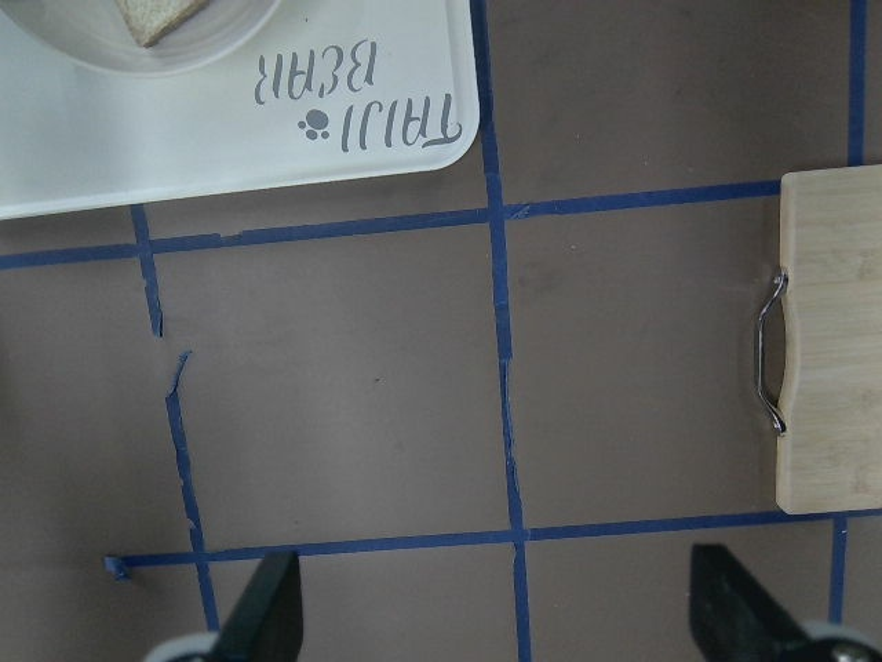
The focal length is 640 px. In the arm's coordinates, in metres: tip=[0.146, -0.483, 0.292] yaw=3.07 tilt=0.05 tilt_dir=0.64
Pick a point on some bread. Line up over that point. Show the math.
Bread: at (152, 19)
Where the gripper would land: (477, 352)
Gap right in the image: about -0.208 m
Gap up in the image: about 0.225 m
Image right, in the arm's axes = (cos(yaw), sin(yaw)) = (cos(3.07), sin(3.07)) = (-0.997, 0.072)
Image up, in the arm's axes = (-sin(yaw), cos(yaw)) = (-0.072, -0.997)
Move = gap right * image right + gap up * image up = -0.208 * (-0.997, 0.072) + 0.225 * (-0.072, -0.997) = (0.191, -0.239) m
Goal = tip + move = (0.146, -0.483) + (0.191, -0.239) = (0.337, -0.722) m
Distance to move = sqrt(0.191^2 + (-0.239)^2) = 0.306 m
Lined up already (within 0.02 m)? 0.306 >= 0.02, so no
